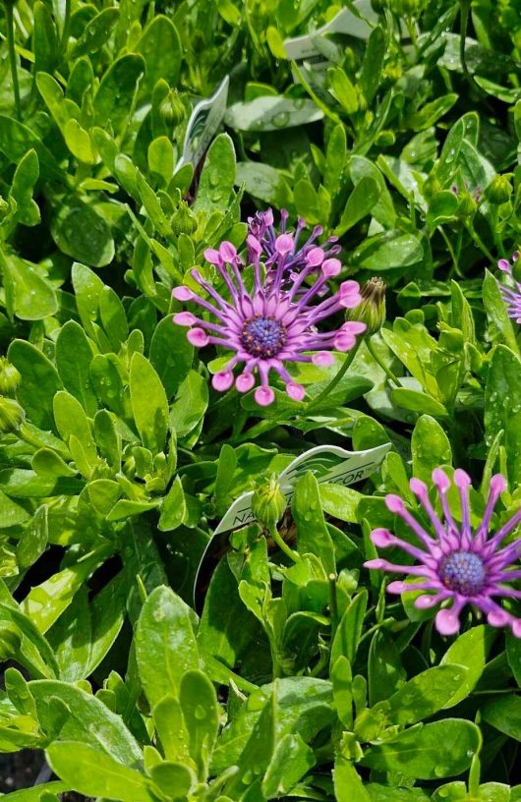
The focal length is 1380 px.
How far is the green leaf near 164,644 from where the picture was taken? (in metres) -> about 0.364 m
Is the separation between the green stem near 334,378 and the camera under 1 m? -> yes
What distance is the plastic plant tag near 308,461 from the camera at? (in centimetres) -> about 40.5 cm
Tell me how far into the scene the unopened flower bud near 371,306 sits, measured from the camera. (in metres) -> about 0.392 m
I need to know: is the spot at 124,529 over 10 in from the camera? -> yes
